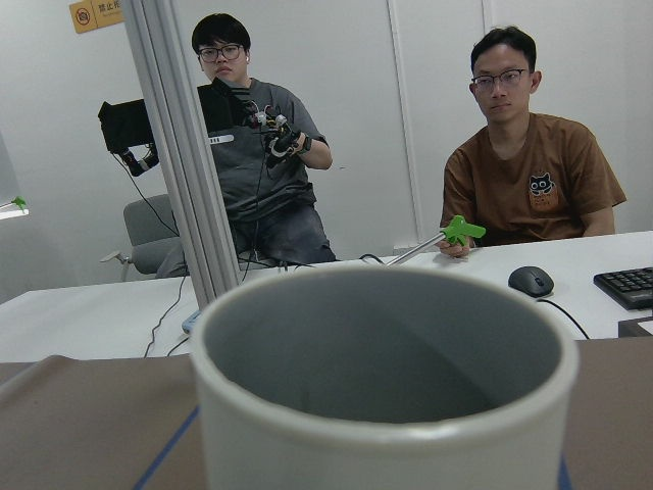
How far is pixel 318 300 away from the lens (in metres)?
0.142

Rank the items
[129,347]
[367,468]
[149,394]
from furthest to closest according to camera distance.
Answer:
[129,347] → [149,394] → [367,468]

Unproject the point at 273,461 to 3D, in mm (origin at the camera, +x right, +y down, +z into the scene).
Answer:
(-9, 37, 79)

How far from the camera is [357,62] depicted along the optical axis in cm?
233.5

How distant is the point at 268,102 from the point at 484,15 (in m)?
1.169

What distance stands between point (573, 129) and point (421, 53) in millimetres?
1114

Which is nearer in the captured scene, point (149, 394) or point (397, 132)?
point (149, 394)

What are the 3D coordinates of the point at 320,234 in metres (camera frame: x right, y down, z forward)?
(-0.023, -0.031, 1.609)

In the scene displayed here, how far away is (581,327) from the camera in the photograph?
801 millimetres

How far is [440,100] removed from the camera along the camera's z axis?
231.9 cm

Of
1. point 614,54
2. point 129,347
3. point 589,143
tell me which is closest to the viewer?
point 129,347

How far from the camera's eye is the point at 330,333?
0.144 m

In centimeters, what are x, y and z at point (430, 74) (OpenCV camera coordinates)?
(49.6, -82.2, 229.0)

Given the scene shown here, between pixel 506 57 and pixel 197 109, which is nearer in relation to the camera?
pixel 197 109

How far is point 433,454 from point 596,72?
2.536 metres

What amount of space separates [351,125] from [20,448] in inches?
82.94

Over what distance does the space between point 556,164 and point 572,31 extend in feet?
3.676

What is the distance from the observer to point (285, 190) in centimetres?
170.3

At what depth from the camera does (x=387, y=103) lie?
7.767 feet

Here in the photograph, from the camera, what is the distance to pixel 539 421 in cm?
8.6

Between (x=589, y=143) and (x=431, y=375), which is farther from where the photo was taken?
(x=589, y=143)

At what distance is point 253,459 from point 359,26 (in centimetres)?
245.9

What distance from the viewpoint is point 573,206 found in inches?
55.02
